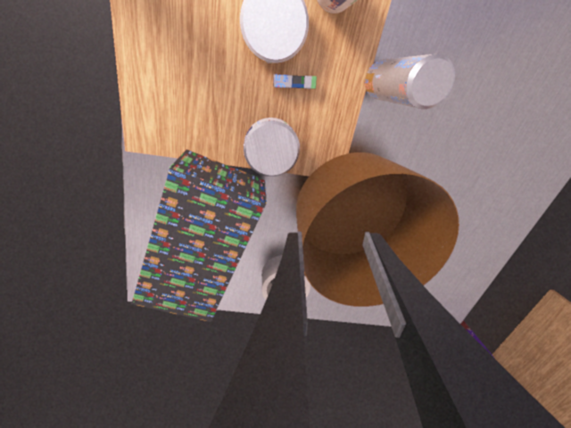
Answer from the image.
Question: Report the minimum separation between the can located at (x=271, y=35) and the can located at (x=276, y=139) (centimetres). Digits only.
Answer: 7.2

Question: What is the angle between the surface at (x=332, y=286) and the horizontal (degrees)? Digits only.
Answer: 86

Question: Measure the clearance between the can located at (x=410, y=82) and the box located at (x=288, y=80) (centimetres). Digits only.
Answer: 7.5

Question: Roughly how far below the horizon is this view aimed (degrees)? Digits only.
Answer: 62

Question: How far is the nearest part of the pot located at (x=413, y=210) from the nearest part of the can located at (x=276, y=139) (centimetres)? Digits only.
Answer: 4.0

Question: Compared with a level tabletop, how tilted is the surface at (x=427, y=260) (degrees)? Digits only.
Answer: 86

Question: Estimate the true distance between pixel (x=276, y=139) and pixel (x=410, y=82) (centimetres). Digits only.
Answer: 18.6

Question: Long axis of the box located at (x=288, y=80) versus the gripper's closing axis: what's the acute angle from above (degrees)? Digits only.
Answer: 2

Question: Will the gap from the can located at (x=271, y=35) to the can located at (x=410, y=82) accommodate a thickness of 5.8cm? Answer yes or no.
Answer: yes

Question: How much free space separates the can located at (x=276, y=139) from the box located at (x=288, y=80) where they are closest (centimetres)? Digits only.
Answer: 4.3

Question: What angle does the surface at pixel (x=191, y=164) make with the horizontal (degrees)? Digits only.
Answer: 90

